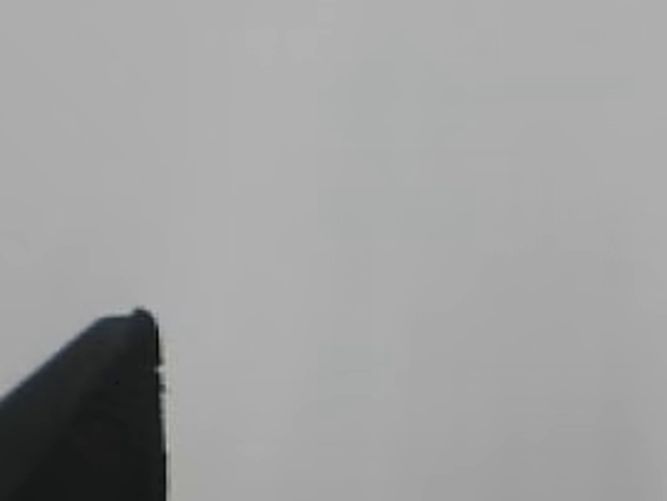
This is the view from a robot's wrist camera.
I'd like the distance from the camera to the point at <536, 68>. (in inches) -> 16.2 inches
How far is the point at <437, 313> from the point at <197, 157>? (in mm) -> 96 millimetres
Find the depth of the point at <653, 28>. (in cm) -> 41.8 centimetres
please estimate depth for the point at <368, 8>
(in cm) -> 43.1 centimetres
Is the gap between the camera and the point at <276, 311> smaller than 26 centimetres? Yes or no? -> No
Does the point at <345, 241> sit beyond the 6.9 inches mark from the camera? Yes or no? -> Yes
